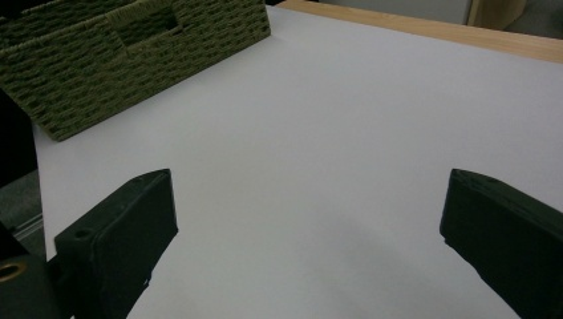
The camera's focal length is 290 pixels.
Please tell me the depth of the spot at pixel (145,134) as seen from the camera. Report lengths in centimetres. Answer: around 36.2 centimetres
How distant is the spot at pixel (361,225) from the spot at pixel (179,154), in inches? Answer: around 8.2 inches
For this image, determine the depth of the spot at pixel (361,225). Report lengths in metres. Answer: around 0.212 metres
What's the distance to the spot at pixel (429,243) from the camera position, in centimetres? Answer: around 19.1 centimetres
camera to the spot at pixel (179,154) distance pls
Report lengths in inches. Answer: around 12.5 inches
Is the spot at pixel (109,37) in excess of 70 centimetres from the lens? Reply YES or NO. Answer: NO
